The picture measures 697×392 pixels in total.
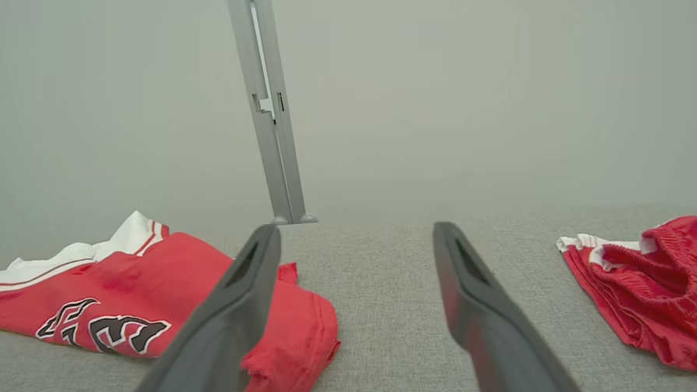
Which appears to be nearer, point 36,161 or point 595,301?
point 595,301

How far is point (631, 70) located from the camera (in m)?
0.67

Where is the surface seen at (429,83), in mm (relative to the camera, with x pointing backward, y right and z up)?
(-710, 149, 205)

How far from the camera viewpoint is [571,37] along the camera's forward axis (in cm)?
66.1

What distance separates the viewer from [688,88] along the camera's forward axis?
674 millimetres

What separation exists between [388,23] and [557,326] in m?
0.57

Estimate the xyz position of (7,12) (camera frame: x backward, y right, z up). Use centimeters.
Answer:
(-72.9, -67.4, 36.4)

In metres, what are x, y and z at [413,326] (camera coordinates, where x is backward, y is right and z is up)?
(-0.301, 0.051, -0.102)

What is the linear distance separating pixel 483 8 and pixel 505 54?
0.286ft

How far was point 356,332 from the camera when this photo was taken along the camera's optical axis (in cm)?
30.0

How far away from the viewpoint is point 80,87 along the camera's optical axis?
0.78 m

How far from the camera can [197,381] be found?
0.07 m

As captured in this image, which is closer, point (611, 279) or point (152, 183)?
point (611, 279)

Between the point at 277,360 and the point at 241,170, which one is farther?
the point at 241,170

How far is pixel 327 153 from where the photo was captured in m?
0.78

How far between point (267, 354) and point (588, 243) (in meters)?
0.31

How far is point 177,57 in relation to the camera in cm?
73.6

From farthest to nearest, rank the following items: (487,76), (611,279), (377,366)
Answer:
(487,76) > (611,279) > (377,366)

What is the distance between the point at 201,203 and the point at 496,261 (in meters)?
0.67

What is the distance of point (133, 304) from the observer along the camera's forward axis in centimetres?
32.7

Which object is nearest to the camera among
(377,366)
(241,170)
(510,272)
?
(377,366)

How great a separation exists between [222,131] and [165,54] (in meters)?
0.18

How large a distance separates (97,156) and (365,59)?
24.25 inches
